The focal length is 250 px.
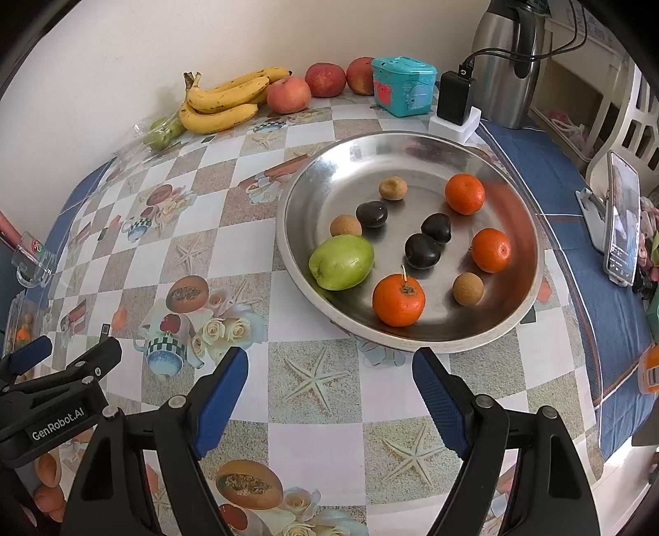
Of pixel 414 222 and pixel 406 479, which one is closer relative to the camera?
pixel 406 479

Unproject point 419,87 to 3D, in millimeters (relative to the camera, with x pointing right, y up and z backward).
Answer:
(129, 276, -259)

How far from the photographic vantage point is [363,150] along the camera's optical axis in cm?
24.2

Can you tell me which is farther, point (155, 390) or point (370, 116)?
point (370, 116)

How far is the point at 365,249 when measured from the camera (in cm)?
17.6

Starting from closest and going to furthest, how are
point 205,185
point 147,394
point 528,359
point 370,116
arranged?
point 528,359 < point 147,394 < point 205,185 < point 370,116

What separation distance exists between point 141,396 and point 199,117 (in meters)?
0.437

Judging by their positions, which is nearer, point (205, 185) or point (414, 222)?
point (414, 222)

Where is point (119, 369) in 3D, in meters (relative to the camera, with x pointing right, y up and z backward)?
(-0.217, -0.089, -0.185)

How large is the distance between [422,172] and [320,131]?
6.10 inches

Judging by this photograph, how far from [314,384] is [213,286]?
126mm

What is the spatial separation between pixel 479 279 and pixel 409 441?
0.127 meters

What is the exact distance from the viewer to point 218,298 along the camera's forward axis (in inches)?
8.18

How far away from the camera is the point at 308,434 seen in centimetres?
15.1

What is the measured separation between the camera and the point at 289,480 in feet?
0.439

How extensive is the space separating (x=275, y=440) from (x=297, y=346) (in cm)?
7.3

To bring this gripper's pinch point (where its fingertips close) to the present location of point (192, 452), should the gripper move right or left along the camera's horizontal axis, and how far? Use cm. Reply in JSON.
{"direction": "left", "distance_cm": 3.9}

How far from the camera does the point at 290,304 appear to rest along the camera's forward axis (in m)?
0.197

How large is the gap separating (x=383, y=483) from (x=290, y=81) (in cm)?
48.8

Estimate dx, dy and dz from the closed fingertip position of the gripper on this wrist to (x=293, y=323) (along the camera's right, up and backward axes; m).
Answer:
(-0.027, 0.007, -0.061)

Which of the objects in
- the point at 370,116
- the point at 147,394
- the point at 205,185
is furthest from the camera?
the point at 370,116

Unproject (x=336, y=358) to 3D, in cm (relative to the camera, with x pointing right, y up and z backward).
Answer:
(0.6, -5.3, -17.5)

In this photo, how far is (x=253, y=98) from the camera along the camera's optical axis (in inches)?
13.18

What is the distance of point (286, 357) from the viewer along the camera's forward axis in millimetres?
179

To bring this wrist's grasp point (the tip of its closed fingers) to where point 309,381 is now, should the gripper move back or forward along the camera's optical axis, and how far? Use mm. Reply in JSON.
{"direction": "forward", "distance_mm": 40}

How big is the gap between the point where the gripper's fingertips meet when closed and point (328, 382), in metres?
0.050

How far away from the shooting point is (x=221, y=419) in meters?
0.077
